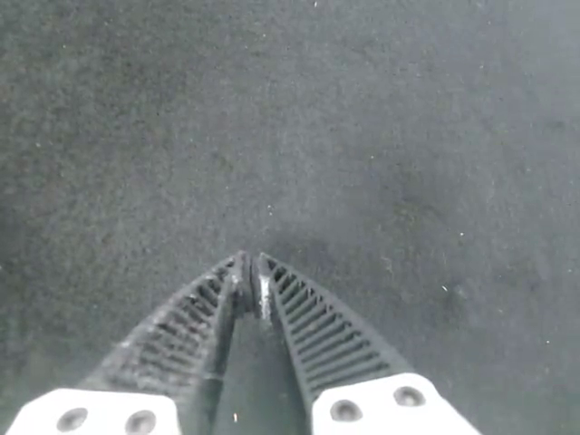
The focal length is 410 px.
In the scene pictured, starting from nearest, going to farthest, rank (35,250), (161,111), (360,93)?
(35,250) < (161,111) < (360,93)

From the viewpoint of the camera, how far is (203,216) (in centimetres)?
16.5

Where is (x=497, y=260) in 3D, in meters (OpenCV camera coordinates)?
(0.101, 0.024, 0.197)

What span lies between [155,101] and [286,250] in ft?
0.271

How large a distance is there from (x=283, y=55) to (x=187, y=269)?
0.108 m

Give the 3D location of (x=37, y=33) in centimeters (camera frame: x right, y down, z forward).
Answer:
(-10.0, -7.1, 16.5)

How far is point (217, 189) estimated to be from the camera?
169 mm

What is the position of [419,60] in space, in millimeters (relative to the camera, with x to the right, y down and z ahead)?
(69, -77, 215)

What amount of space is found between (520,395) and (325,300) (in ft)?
0.437

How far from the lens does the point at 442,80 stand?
8.48 inches

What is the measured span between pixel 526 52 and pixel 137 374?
0.851 feet

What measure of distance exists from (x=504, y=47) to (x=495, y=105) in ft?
0.131

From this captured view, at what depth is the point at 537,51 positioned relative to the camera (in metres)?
0.240

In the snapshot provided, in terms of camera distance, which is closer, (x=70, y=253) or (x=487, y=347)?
(x=70, y=253)

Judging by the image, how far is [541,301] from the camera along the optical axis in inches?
7.80

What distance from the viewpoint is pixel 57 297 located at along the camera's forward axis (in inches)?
5.68

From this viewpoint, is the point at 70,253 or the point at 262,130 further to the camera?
the point at 262,130

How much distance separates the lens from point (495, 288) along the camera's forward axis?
0.193m

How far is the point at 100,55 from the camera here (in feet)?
0.557

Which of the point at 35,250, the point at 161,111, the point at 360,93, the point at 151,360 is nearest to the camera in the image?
the point at 151,360

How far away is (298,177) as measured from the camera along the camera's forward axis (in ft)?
0.591

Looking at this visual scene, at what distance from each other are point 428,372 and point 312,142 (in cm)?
11.1

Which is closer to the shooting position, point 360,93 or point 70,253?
point 70,253
